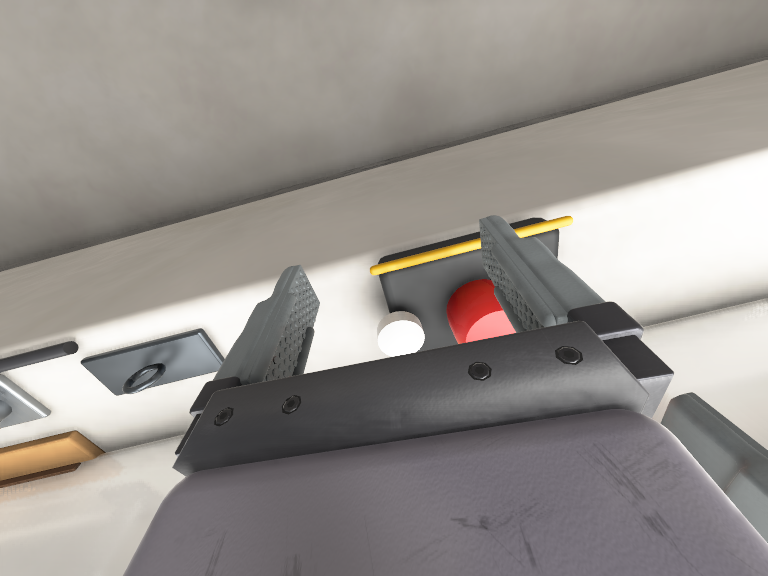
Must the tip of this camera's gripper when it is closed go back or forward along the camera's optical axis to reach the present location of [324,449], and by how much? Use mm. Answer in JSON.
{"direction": "back", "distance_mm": 97}

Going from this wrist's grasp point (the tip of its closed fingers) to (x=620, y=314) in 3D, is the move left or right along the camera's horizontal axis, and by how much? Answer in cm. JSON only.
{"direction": "right", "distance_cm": 5.5}

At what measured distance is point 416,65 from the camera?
0.753 meters

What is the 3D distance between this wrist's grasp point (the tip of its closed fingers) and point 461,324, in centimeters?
7.4

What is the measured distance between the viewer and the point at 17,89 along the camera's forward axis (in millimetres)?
714

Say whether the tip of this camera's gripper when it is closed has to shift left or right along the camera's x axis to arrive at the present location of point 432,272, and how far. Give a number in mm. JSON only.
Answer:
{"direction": "right", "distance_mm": 32}

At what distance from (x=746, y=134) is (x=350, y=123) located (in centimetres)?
77.0

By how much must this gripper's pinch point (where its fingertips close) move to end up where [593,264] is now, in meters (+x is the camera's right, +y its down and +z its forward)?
(0.188, -0.009, 0.104)

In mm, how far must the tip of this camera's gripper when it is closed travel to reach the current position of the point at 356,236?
148

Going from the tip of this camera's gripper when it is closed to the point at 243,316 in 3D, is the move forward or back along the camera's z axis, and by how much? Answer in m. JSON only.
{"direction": "forward", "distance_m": 0.103}

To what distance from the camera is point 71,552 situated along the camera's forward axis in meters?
0.237

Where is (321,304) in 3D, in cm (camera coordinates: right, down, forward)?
(-5.7, 1.5, 25.6)

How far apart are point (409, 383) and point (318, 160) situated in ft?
2.978

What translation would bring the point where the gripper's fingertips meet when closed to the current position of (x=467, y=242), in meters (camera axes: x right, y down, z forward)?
(0.056, -0.020, 0.049)

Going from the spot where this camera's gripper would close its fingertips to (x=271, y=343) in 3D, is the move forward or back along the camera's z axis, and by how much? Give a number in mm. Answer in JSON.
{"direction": "back", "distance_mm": 49}

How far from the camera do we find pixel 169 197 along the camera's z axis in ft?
2.838

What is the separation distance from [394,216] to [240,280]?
6.85 inches

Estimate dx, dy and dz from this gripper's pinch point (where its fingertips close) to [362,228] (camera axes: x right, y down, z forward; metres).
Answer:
(-0.028, -0.053, 0.157)

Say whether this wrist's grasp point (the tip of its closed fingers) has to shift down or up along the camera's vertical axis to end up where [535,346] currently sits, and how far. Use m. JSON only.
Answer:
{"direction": "down", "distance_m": 0.025}

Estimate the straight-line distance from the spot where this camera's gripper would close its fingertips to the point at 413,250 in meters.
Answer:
0.077
